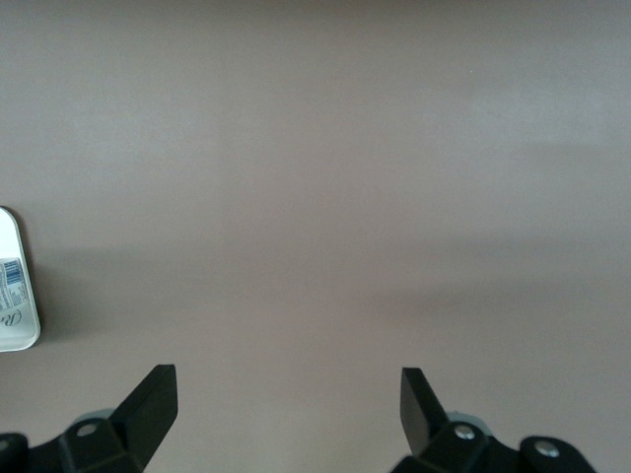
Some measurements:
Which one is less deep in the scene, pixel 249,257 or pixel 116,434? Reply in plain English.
The nearer one is pixel 116,434.
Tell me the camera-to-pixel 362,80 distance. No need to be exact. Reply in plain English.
53 cm or so.
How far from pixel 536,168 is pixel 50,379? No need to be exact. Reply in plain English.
roughly 81 cm
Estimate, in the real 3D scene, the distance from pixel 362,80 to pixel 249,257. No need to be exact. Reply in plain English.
It comes to 30 cm.
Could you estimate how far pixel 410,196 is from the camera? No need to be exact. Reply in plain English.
Around 56 cm.
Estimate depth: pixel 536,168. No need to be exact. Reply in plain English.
Maybe 55 cm.
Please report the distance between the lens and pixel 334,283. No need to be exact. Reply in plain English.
Maybe 58 cm.
